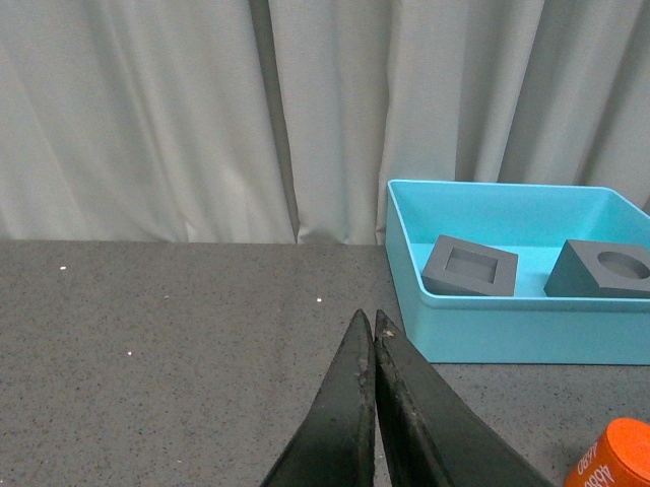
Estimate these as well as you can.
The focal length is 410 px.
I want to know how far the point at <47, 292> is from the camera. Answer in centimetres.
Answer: roughly 49.8 cm
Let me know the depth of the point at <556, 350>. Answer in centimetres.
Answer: roughly 41.1 cm
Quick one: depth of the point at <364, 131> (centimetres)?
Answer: roughly 52.2 cm
